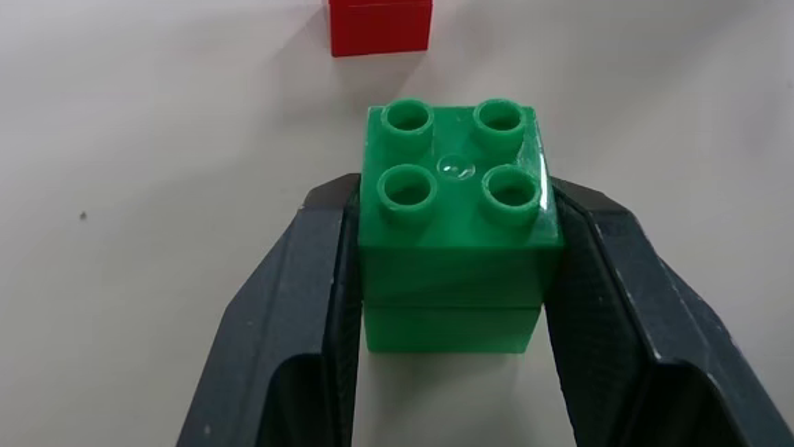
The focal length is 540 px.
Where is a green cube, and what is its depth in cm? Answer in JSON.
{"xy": [458, 219], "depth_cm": 8.0}
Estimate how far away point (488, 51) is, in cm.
18.5
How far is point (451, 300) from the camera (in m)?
0.09
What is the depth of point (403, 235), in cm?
7.8
